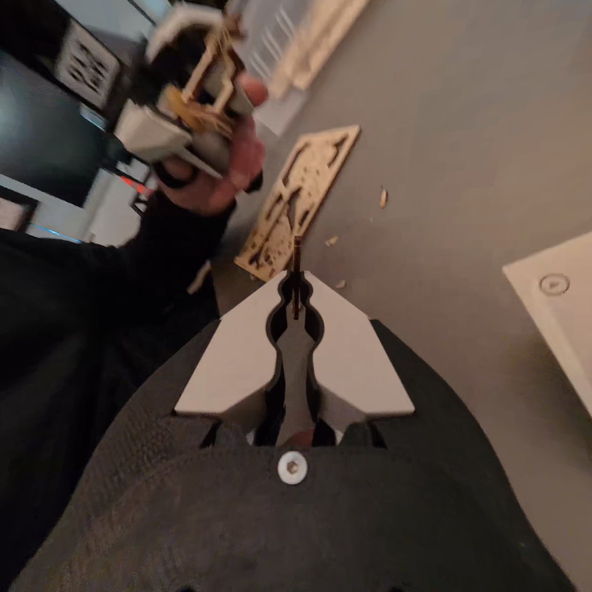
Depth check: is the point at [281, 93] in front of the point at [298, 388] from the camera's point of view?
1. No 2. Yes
1.
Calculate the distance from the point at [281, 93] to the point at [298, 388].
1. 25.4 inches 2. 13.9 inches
2.
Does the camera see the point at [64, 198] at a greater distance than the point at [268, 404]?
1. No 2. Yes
2.
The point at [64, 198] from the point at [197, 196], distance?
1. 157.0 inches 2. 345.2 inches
1.
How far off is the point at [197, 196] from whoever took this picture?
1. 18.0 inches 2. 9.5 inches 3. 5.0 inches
2.
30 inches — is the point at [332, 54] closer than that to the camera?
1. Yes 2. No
1.
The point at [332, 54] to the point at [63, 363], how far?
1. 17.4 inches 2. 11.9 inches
1.
